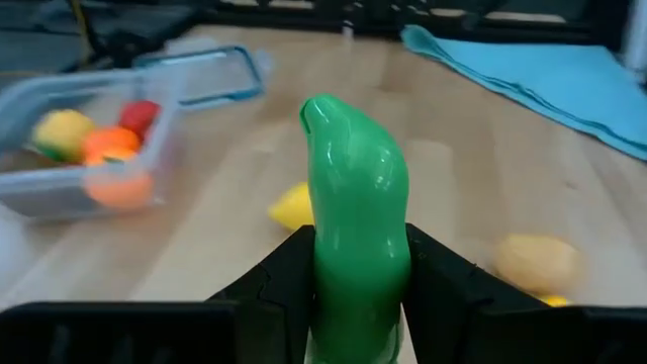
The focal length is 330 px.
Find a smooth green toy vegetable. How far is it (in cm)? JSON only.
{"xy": [358, 175], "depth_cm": 7.7}
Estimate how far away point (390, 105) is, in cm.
42.0
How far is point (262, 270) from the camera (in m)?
0.07
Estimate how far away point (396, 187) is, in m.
0.08
